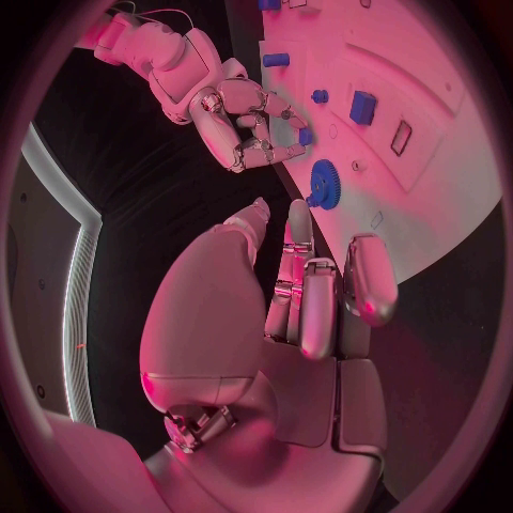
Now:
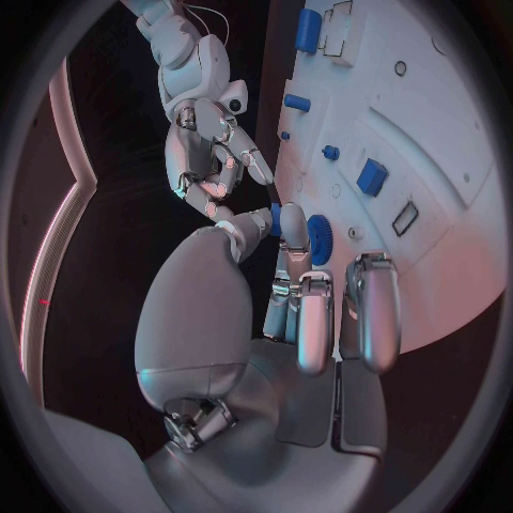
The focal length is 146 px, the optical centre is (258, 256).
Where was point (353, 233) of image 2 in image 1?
[356, 166]
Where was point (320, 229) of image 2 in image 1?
[325, 173]
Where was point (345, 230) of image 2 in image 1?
[349, 165]
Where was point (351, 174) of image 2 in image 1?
[343, 111]
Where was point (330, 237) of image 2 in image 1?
[337, 178]
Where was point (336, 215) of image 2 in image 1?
[337, 154]
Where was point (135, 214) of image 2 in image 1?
[146, 226]
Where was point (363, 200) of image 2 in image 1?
[359, 131]
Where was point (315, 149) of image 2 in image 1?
[304, 97]
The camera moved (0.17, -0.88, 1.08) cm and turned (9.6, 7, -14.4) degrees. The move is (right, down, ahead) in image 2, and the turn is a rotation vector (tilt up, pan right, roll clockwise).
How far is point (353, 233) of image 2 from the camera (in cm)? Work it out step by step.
In image 1: (356, 166)
Lens distortion: too large to triangulate
Estimated depth ~ 12.8 cm
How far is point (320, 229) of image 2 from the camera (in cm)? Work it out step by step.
In image 1: (325, 173)
Lens distortion: too large to triangulate
Estimated depth ~ 18.5 cm
